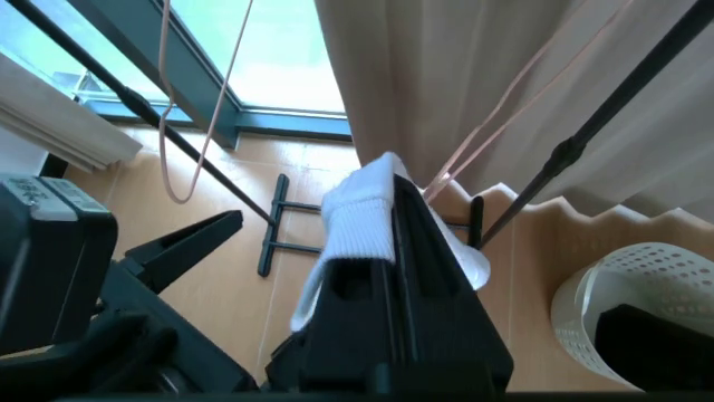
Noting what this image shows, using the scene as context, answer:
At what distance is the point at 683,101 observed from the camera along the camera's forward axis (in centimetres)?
70.3

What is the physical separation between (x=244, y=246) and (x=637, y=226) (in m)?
1.441

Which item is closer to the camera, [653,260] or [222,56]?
[653,260]

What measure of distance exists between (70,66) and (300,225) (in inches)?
44.66

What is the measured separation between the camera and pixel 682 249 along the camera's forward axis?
94.5 centimetres

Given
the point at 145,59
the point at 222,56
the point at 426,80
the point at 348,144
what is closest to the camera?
the point at 426,80

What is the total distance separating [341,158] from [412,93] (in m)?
0.688

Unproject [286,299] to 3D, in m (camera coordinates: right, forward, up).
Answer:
(-0.258, 1.343, -0.361)

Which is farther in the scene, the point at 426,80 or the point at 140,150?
the point at 140,150

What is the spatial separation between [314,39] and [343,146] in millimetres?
494

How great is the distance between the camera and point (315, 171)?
1.478 meters

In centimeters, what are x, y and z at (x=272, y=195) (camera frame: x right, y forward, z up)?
(-33.5, 146.5, 2.4)

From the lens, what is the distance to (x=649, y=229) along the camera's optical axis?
1.270 meters

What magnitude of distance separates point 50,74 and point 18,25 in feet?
1.059

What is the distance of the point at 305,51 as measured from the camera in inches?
45.17

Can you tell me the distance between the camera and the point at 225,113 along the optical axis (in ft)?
4.752

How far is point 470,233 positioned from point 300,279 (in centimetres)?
64.5

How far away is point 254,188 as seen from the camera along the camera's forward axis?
148.5cm

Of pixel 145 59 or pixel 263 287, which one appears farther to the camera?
pixel 263 287

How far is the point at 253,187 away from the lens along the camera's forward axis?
1.488m

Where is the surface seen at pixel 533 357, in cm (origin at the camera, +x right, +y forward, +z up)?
(58.6, 119.6, -51.4)

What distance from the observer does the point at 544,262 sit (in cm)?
127.8

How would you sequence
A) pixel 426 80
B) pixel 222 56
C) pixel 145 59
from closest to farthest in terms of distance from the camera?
pixel 426 80 < pixel 145 59 < pixel 222 56
